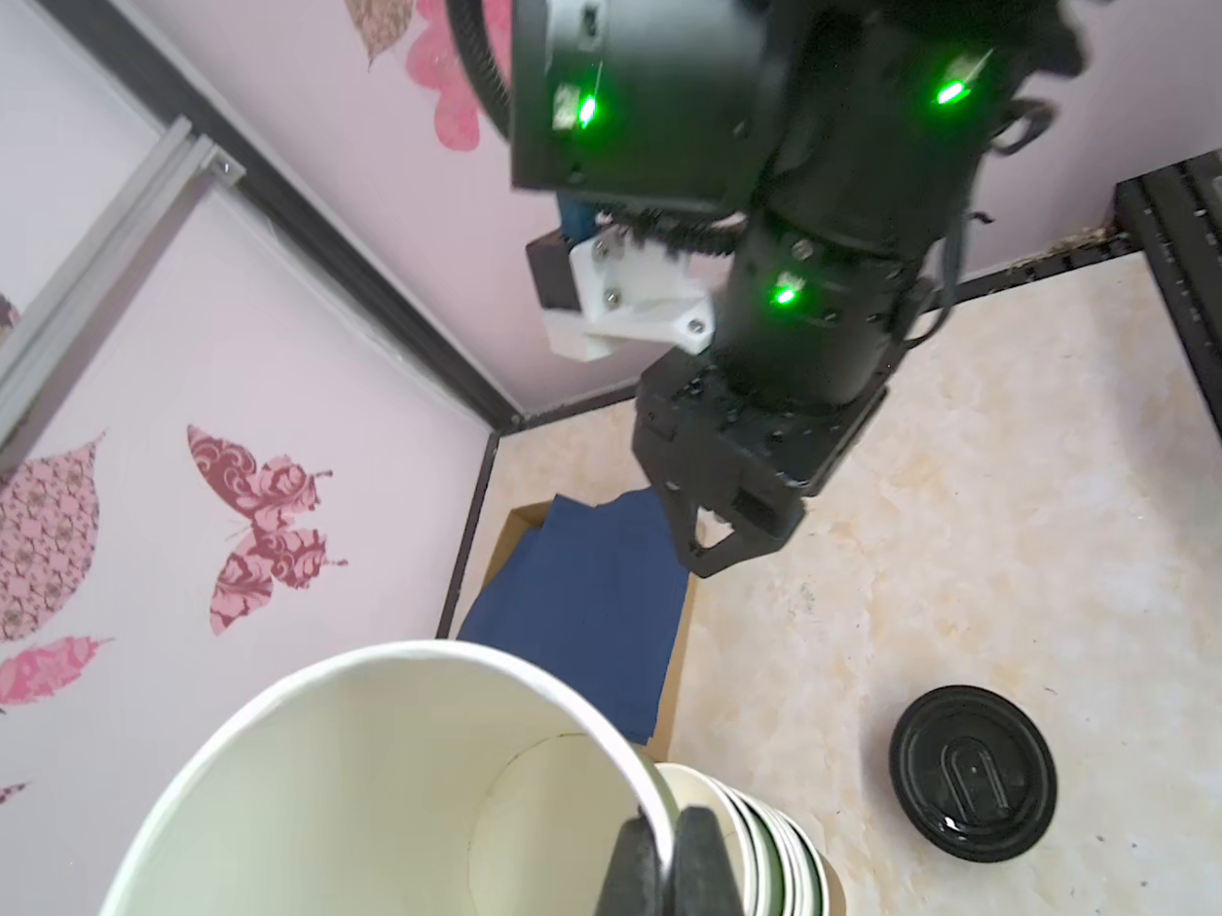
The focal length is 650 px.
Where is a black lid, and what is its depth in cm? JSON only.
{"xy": [971, 757], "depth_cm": 40.4}
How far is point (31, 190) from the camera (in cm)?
50.6
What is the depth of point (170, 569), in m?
0.558
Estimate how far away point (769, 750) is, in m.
0.497
